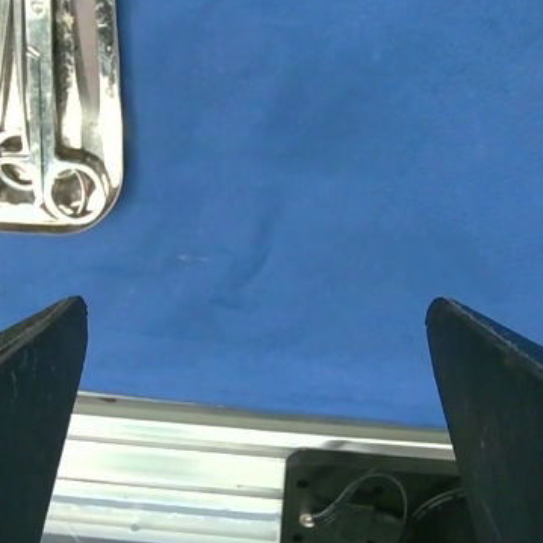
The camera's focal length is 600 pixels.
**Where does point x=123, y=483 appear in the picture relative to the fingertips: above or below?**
below

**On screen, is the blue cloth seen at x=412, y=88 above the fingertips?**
yes

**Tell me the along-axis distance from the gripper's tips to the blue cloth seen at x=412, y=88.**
11.9 cm

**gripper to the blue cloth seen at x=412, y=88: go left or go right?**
right

